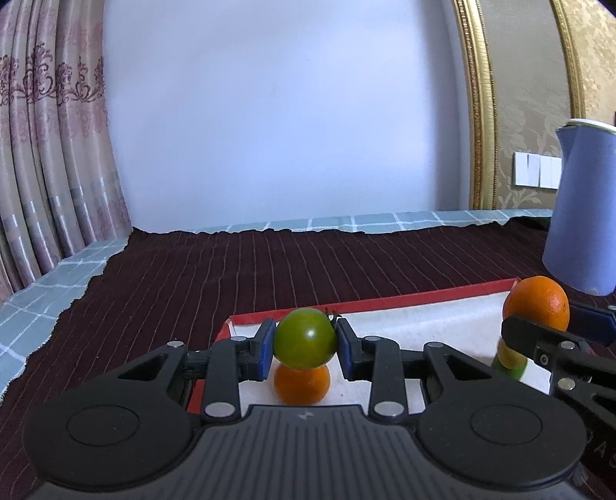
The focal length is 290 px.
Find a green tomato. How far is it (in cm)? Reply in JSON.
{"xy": [304, 337], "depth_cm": 12.9}
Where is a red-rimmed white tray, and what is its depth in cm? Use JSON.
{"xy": [462, 318], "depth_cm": 26.4}
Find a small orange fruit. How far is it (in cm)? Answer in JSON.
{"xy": [298, 387], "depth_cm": 19.3}
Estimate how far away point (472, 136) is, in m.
0.595
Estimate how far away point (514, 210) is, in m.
0.574
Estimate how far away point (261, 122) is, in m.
0.786
